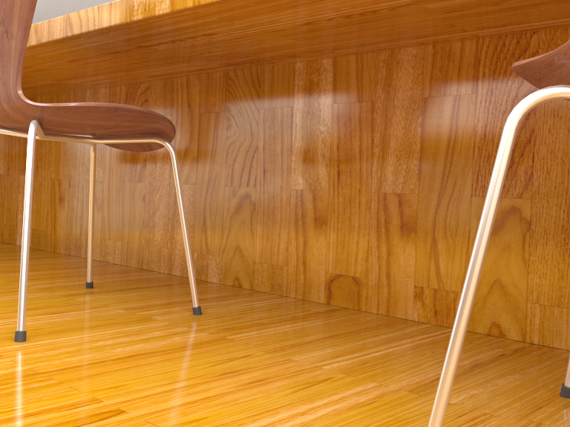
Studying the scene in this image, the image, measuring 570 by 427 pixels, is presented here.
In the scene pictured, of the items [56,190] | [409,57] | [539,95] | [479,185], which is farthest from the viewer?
[56,190]

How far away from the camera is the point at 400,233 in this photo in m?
1.35

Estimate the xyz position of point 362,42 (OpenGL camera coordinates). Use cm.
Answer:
(16, 34, -131)

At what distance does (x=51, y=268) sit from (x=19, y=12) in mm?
976

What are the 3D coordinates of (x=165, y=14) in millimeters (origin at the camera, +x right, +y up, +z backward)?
(-211, 352, -1161)

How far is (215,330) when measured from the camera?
3.87 feet

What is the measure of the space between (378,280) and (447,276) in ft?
0.55

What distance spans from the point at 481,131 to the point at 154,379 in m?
0.75

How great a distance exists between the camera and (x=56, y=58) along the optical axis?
1.65 metres

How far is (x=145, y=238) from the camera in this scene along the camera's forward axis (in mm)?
1964

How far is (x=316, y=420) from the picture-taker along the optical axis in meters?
0.74

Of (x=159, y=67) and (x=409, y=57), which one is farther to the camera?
(x=159, y=67)

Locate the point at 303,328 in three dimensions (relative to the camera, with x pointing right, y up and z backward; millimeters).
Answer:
(35, -214, -1224)

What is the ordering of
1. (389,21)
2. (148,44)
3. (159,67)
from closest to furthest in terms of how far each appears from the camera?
(389,21) < (148,44) < (159,67)

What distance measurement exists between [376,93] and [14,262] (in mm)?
1255

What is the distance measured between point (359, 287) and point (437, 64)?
19.5 inches

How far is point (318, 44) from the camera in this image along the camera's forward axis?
135 centimetres

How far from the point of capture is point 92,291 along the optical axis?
1547mm

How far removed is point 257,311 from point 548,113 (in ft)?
2.25

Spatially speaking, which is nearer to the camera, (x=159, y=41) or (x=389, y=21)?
(x=389, y=21)

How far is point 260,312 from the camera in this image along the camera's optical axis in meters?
1.37

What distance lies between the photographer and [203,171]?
178 cm

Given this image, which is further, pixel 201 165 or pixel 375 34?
pixel 201 165
